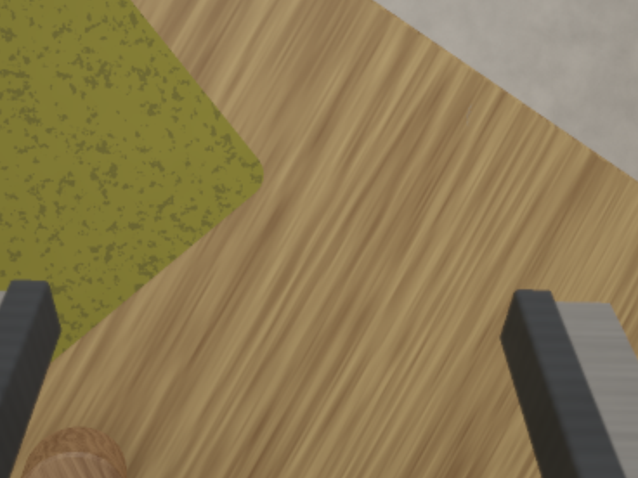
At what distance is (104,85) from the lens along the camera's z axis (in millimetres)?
244

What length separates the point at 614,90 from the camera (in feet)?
4.103

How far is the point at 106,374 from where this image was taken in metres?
0.262

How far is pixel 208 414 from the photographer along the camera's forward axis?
27.6 cm

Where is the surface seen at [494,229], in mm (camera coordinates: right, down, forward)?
(75, -4, 296)

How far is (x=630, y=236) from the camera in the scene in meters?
0.314

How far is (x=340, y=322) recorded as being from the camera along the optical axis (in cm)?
28.4

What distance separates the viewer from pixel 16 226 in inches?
9.62

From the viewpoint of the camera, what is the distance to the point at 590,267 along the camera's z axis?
0.311 meters

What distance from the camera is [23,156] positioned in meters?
0.241

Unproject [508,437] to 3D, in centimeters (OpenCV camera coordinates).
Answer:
(8.4, 8.7, 31.4)
